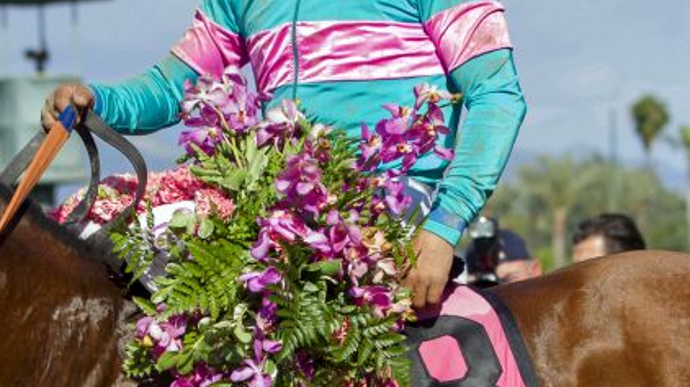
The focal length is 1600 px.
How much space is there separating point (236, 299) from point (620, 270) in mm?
1124

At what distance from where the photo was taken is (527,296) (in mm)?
4193

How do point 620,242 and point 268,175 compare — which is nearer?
point 268,175

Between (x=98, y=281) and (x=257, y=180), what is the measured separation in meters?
0.48

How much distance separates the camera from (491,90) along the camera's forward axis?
4005 mm

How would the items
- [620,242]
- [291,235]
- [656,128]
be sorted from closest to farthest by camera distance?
1. [291,235]
2. [620,242]
3. [656,128]

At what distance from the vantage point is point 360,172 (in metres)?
3.83

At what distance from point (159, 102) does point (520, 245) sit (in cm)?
402

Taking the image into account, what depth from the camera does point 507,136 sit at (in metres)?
3.98

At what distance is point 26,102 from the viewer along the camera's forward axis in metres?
22.0

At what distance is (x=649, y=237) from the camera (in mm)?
67707

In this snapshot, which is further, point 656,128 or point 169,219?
point 656,128

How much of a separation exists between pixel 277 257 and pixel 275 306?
0.11 meters

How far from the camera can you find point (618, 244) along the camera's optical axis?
300 inches

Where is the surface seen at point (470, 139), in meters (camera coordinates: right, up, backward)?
(0.31, 0.13, -3.98)

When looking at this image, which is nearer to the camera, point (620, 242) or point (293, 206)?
point (293, 206)

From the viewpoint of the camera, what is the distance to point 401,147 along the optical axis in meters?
3.86

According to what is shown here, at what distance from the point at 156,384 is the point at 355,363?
1.55 feet

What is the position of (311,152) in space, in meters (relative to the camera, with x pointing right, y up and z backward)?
(-0.08, 0.10, -3.76)

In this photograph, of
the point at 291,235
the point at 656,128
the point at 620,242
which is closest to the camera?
the point at 291,235

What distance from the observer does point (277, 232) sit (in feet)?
11.9

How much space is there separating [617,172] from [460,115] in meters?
76.1

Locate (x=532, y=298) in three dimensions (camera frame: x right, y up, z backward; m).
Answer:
(0.48, -0.27, -4.18)
